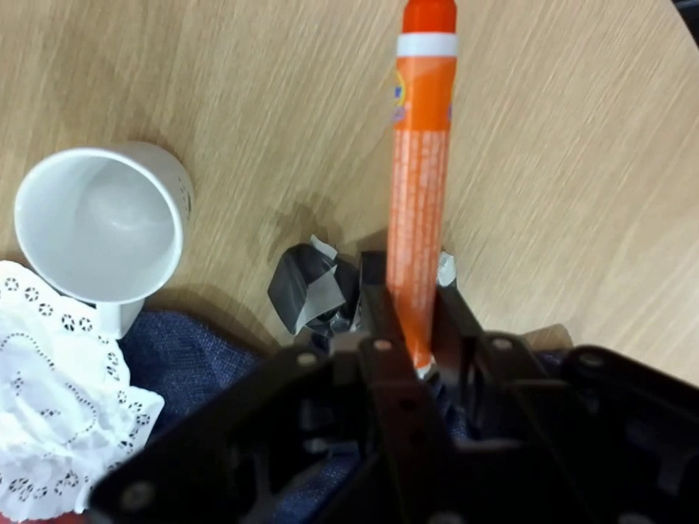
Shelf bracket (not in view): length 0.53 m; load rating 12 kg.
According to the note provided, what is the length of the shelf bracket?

0.53 m

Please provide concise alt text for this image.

Gripper holding a marker above a cluttered wooden surface

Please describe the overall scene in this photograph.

A black robotic gripper holds an orange marker above a light wood-grain surface. To the left are a white mug and a crumpled white doily with a cut-out pattern, with dark blue fabric beside them. A crumpled black and silvery-grey item lies near the gripper.

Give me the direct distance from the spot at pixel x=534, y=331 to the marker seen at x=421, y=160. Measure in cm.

I get 34.2 cm.

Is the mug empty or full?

The mug appears to be empty.

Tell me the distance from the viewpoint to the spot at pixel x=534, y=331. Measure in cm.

Roughly 45.8 cm from the viewpoint.

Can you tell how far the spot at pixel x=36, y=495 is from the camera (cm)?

Roughly 44.1 cm.

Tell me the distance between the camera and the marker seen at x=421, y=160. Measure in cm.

15.5 cm.

